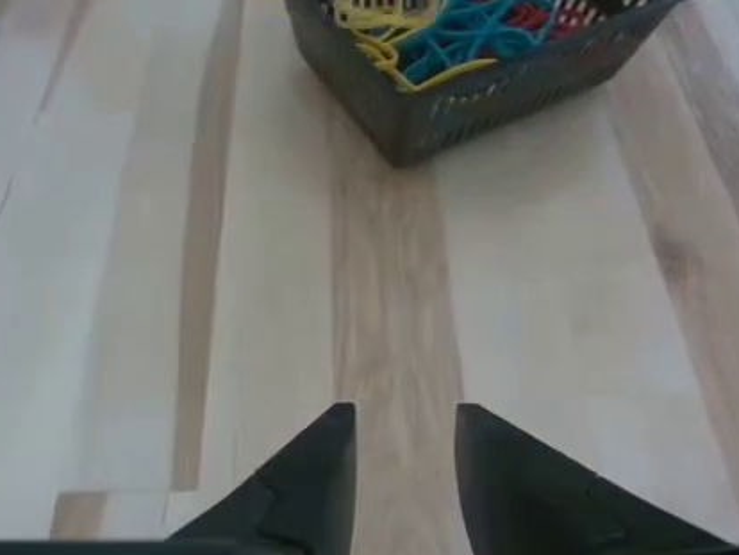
distance, fingertips to the small black slatted plastic bin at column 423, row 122 = 0.154 metres
